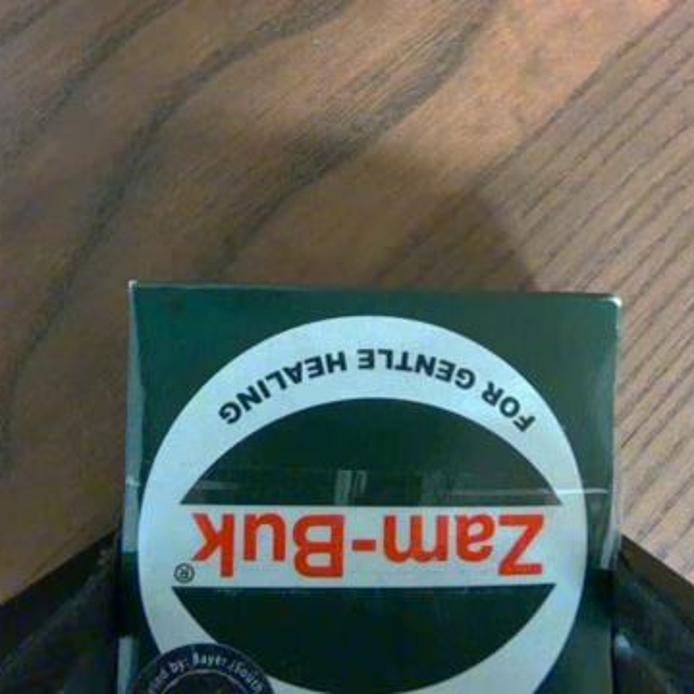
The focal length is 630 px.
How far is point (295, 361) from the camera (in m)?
0.079
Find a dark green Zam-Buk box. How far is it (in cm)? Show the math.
Position in the image: (369, 513)
Endpoints: (128, 488), (612, 499)
Apparent size = √((612 − 128)² + (499 − 488)²) = 484 px
Real size ≈ 6.2 cm
Distance from the camera = focal length × real size / apparent size = 630 × 6.2 / 484 = 8.1 cm
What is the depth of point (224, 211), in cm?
10.2
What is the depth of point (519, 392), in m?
0.081
